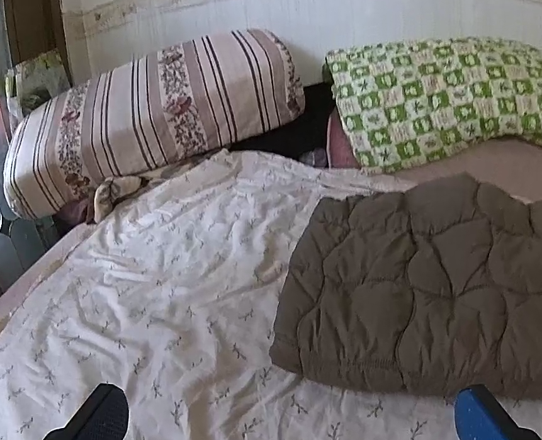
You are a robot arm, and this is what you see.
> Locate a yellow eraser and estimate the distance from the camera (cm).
not in this picture
> What's the depth to the spot at pixel (14, 293) (cm)? Leave out the unit.
59.3
> Find the distance between the spot at pixel (110, 358) and the bed at (182, 345). (Unit: cm) Leave out the unit.
9.4
